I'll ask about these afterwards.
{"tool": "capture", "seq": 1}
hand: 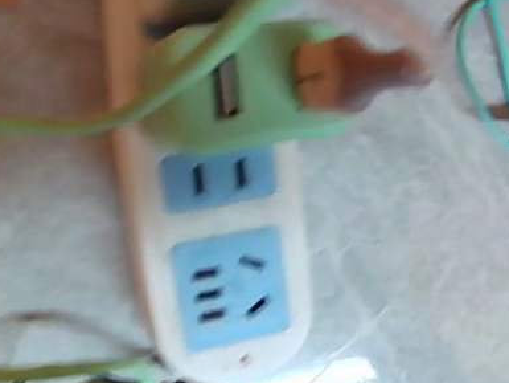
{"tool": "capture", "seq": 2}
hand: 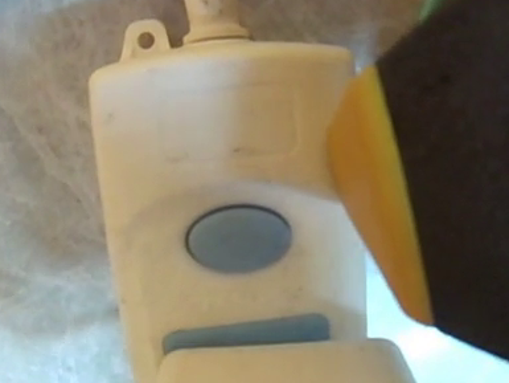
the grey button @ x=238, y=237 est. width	0.5 inches
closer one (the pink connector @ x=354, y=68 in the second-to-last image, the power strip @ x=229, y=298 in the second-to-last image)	the pink connector
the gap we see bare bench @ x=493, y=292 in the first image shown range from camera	9.4 inches
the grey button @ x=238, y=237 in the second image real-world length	0.7 inches
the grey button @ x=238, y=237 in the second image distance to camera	3.9 inches
